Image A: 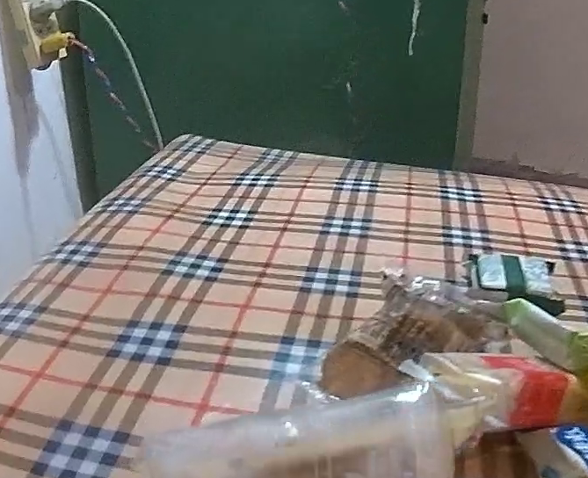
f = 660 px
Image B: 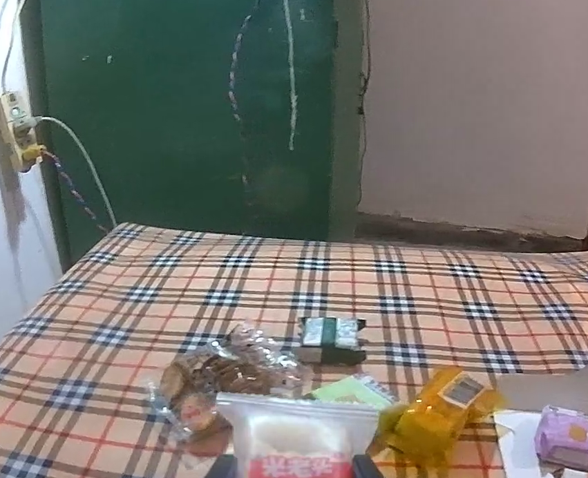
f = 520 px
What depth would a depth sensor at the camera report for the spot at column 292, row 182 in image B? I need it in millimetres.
930 millimetres
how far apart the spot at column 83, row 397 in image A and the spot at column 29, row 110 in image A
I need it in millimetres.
730 millimetres
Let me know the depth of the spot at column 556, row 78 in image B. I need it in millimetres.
1509 millimetres
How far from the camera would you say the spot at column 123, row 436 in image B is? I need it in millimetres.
362 millimetres
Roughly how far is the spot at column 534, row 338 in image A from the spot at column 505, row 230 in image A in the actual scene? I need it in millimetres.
233 millimetres
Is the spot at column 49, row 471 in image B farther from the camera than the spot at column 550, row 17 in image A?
no
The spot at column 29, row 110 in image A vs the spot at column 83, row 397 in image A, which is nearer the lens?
the spot at column 83, row 397 in image A
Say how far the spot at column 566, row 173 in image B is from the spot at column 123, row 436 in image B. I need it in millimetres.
1714 millimetres
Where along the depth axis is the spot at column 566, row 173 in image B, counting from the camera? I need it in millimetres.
1628 millimetres
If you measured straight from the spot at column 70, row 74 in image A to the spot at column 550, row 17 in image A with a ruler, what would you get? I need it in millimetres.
1134 millimetres
